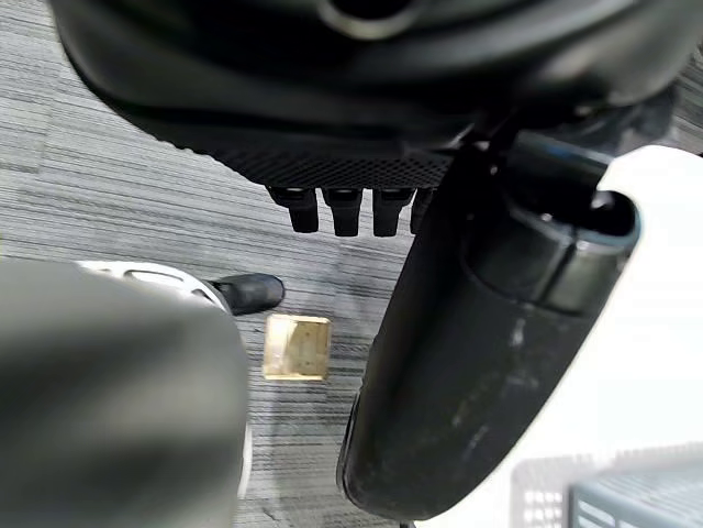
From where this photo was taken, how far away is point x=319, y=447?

24.1 in

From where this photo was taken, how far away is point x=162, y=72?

1.9 in

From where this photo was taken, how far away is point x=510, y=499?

12.8 in

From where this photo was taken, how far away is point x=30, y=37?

21.4 in

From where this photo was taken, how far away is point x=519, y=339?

2.2 in

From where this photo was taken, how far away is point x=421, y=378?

2.5 in

